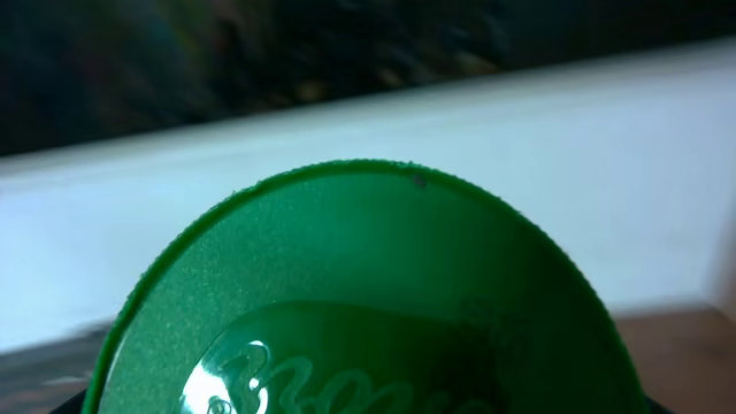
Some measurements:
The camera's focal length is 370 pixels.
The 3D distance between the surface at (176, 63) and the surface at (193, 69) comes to 2.2 cm.
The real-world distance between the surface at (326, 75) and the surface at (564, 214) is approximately 38.7 cm.
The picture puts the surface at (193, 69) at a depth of 47.2 cm.
